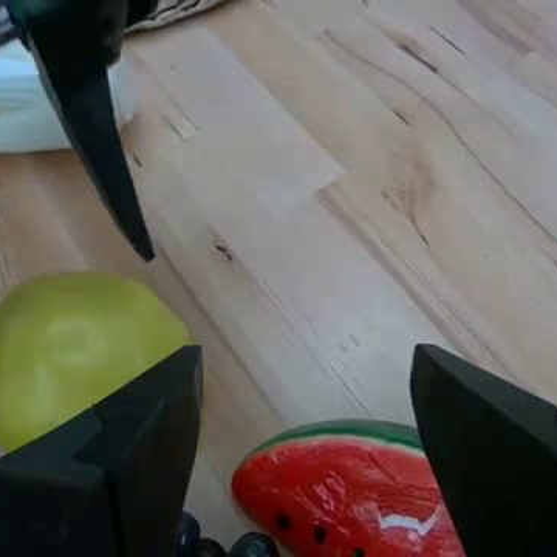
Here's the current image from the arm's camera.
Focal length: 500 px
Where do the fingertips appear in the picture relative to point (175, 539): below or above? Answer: Above.
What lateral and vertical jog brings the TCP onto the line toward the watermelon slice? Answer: 1.3 centimetres to the right, 7.0 centimetres down.
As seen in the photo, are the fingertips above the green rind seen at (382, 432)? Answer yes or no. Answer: Yes.
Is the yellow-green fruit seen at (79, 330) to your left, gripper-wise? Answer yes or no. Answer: Yes.
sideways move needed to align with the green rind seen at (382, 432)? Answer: 2.9 centimetres to the right.
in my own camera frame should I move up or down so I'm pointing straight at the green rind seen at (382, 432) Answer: Down.
